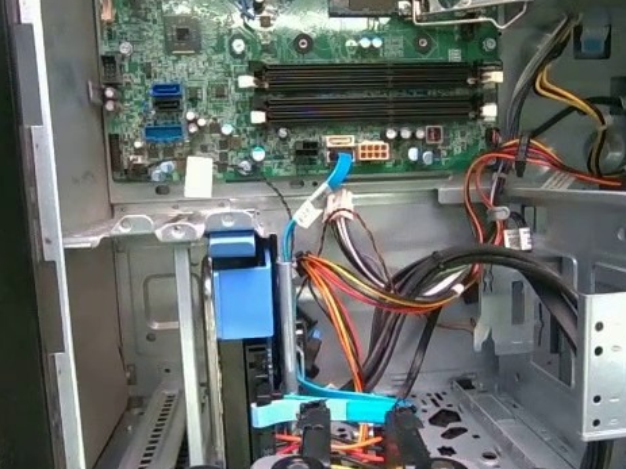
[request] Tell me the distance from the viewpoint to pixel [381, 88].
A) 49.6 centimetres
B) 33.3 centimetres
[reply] B)
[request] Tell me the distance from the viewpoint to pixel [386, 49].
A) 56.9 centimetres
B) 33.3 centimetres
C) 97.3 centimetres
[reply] B)
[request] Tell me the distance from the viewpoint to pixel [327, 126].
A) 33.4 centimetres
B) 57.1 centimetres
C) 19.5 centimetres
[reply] A)
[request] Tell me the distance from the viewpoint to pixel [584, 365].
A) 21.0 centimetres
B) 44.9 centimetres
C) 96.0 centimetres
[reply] A)
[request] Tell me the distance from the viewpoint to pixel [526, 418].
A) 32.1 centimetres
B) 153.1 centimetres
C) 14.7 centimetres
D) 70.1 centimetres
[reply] A)
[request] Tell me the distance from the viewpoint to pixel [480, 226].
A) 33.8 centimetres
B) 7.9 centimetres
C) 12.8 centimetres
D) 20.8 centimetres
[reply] A)
